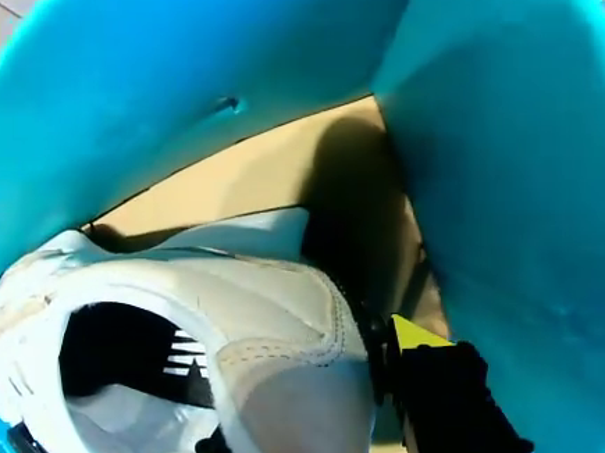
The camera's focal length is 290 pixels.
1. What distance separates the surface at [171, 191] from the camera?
166 mm
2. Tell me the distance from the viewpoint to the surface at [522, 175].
51 mm
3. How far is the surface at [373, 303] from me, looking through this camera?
161 mm
